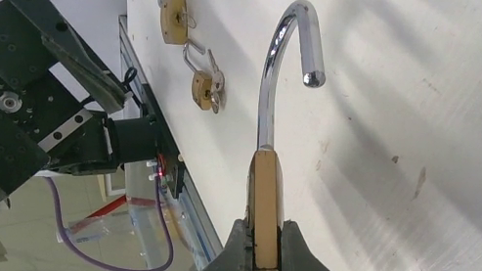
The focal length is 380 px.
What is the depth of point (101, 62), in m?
0.283
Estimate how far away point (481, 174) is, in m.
0.138
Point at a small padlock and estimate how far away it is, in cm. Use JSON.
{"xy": [203, 81], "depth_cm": 34.3}
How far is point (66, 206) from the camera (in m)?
2.991
